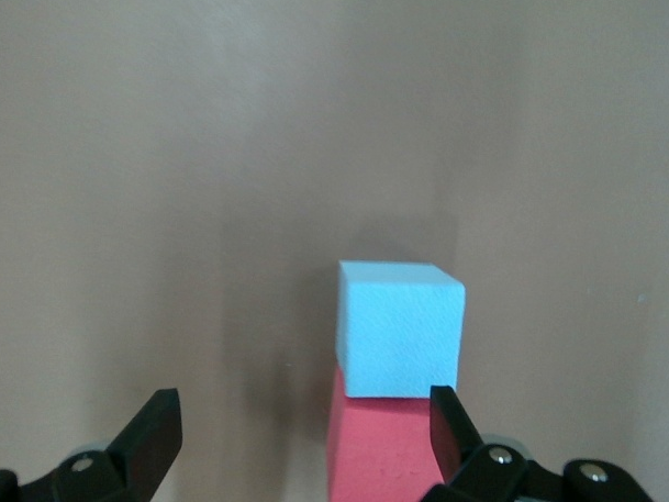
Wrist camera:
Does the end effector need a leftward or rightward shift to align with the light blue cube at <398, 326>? It's right for the light blue cube at <398, 326>.
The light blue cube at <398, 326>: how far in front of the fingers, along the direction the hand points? 4.3 centimetres from the fingertips.
